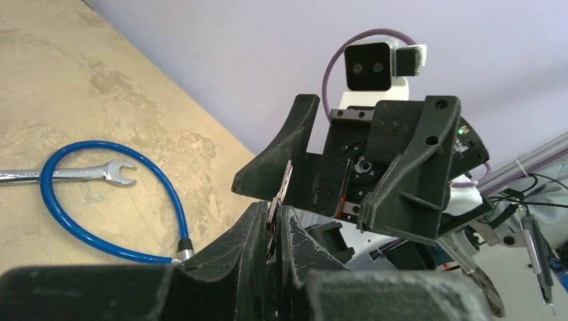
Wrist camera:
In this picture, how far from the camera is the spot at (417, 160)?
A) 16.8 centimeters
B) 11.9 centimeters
A
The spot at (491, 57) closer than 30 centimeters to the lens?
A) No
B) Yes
A
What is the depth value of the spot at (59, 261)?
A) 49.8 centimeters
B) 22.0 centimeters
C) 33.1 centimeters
C
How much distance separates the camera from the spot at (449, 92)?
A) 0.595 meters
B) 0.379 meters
A
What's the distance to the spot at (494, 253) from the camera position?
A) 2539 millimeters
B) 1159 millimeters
A
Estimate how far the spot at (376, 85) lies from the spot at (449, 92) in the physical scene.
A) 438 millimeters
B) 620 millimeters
A
